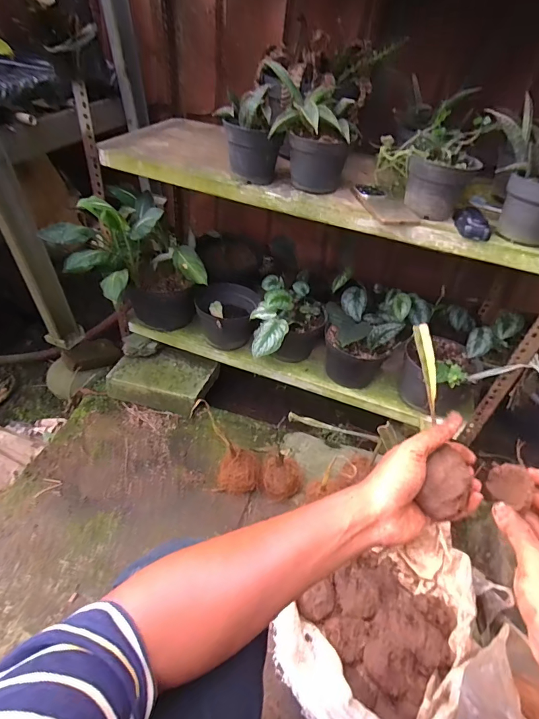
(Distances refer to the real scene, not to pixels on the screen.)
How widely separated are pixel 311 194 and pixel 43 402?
955mm

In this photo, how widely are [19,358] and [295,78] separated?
1.27 metres

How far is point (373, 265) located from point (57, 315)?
0.97 metres

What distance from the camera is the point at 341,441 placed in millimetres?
1172

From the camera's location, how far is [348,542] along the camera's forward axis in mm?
358

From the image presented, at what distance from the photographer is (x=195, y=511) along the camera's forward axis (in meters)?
0.92

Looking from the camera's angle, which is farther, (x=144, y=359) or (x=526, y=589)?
(x=144, y=359)

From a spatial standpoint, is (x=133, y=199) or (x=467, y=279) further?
(x=467, y=279)

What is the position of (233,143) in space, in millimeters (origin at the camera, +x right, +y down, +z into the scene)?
(-69, -413, 755)

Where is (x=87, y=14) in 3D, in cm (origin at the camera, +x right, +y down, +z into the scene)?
(-33.0, -62.4, 71.5)

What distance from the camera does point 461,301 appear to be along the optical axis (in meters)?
1.15

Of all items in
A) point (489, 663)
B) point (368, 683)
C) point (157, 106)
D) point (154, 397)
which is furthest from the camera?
point (157, 106)

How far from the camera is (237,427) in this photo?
3.593 feet

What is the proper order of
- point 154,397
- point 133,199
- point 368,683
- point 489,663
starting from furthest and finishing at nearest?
1. point 154,397
2. point 133,199
3. point 368,683
4. point 489,663

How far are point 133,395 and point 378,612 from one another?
78.9 centimetres

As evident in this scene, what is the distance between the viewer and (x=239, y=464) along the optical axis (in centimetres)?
90.8

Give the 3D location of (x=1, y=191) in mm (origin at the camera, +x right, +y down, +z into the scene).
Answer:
(-643, -402, 948)

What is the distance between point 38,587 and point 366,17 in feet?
4.88

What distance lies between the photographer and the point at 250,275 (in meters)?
1.32

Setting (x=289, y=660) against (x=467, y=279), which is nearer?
(x=289, y=660)

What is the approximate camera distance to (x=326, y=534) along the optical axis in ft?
1.16

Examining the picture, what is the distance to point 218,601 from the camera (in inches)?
12.34

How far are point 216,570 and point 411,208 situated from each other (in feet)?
2.23
